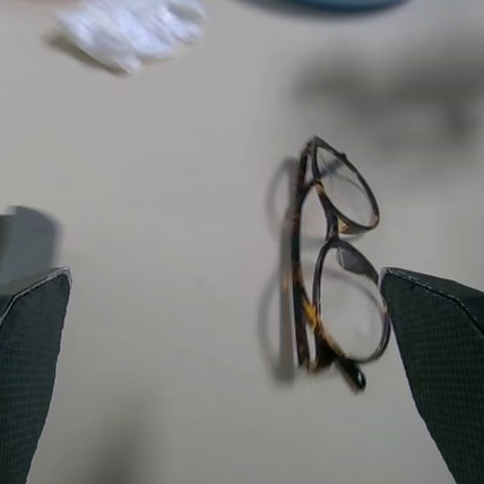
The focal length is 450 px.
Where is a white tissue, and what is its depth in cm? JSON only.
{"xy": [124, 31], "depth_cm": 30.3}
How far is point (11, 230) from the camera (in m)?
0.178
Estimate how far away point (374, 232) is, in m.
0.223
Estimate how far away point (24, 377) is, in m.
0.074
